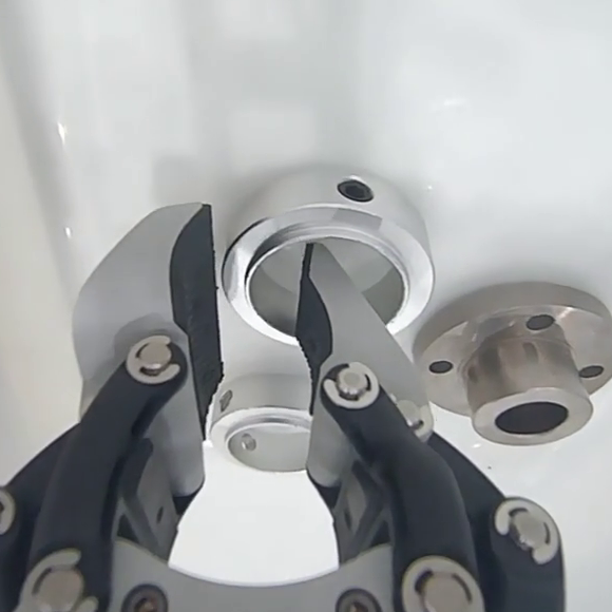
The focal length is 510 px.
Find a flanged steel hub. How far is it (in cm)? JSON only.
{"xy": [520, 370], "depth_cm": 12.7}
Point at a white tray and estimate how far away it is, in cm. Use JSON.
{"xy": [542, 10], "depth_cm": 8.7}
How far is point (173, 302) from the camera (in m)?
0.093
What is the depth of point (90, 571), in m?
0.060
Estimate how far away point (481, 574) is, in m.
0.068
